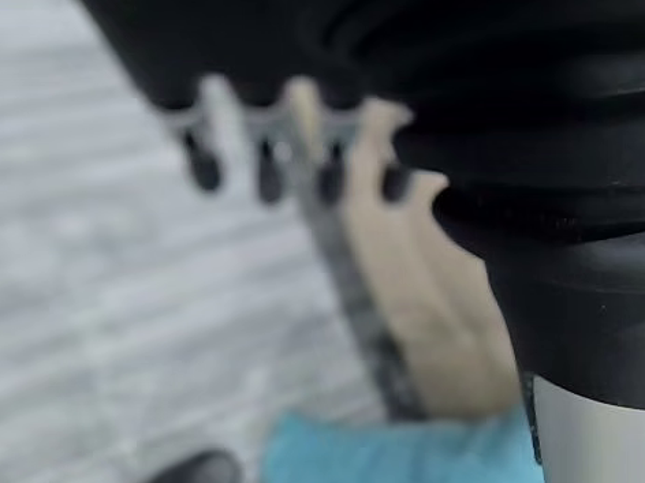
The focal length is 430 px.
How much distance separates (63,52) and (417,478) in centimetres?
83.4

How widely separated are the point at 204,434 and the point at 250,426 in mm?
62

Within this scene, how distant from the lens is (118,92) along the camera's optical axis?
745 millimetres

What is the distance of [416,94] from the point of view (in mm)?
82

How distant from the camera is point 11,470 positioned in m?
0.495

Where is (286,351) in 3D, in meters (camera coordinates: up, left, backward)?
(-0.165, 0.054, -0.627)

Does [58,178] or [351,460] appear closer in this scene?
[351,460]

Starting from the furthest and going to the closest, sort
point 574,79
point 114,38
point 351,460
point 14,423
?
point 14,423 > point 351,460 > point 114,38 > point 574,79

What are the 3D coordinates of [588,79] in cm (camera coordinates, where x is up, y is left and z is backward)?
(2.3, -3.8, -6.4)

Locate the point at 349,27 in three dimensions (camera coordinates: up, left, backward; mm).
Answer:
(37, -5, -78)

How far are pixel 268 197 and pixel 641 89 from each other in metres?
0.124

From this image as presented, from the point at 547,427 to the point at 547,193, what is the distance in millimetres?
101

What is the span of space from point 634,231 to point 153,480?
59.7cm

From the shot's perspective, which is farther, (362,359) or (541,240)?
(362,359)

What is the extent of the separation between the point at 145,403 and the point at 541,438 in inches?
21.10

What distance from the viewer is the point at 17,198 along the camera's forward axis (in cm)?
63.0

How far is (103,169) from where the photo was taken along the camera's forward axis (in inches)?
26.72

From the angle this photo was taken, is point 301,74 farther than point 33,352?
No

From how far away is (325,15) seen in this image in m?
0.078

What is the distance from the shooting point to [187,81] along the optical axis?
0.100 metres

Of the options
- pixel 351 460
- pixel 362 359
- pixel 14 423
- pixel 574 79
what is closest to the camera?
pixel 574 79

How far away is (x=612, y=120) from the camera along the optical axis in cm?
6.4

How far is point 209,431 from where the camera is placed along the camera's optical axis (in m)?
0.558
